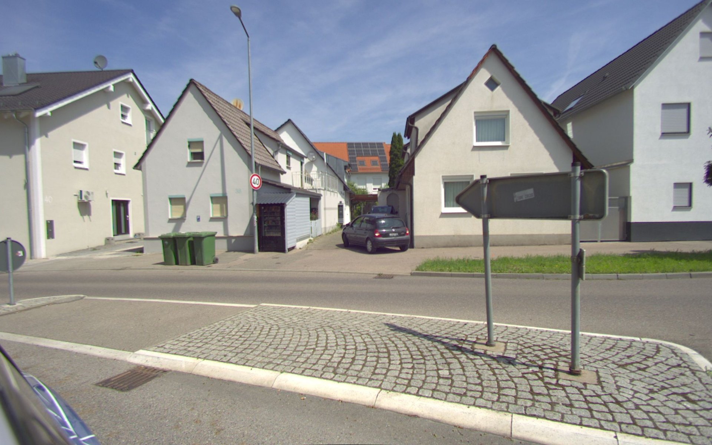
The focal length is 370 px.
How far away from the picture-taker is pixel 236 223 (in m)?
15.6

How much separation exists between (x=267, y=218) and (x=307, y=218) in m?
3.40

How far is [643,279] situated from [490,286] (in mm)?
3318

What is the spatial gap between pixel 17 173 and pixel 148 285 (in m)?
11.6

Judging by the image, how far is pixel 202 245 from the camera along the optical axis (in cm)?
1203

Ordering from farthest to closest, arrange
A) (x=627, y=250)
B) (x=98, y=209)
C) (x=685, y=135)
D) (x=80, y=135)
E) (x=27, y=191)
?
1. (x=98, y=209)
2. (x=80, y=135)
3. (x=27, y=191)
4. (x=685, y=135)
5. (x=627, y=250)

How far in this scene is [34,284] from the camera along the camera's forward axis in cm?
1007

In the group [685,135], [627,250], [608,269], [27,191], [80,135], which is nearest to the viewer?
[608,269]

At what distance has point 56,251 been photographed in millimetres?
16504

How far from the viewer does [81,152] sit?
1831cm

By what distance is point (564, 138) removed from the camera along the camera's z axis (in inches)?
556

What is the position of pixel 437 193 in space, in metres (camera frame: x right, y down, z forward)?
(3.48, -1.10, 14.75)

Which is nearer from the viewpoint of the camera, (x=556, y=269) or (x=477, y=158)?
(x=556, y=269)

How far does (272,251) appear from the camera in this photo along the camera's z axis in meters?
14.6

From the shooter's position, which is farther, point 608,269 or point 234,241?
point 234,241

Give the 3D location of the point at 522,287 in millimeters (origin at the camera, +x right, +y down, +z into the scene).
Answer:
(3457, 1284, 7428)

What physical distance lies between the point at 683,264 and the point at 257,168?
552 inches

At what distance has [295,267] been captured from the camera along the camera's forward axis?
11.4m

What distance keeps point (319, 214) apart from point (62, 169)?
12.3 meters

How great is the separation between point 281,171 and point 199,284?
10.3 metres

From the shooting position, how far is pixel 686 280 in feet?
25.1

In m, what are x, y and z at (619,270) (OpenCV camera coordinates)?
(6.08, 1.08, 8.35)
